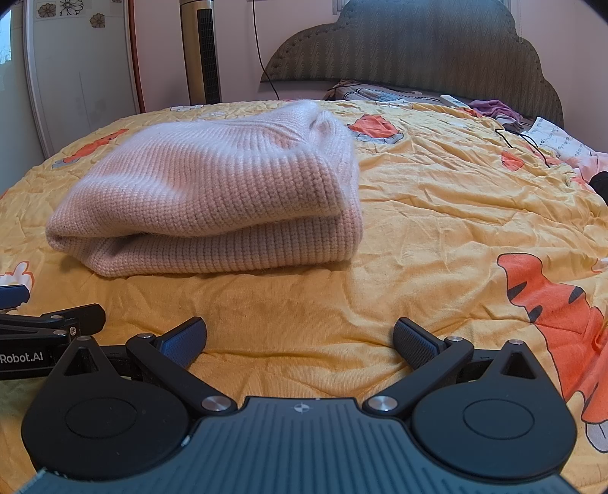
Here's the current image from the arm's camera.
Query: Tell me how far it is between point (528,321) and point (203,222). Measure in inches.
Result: approximately 8 in
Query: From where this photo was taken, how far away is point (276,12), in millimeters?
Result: approximately 978 mm
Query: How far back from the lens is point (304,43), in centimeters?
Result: approximately 107 cm
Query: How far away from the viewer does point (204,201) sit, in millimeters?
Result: approximately 134 mm
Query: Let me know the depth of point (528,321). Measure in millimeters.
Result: approximately 126 mm
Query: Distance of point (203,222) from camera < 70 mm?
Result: no
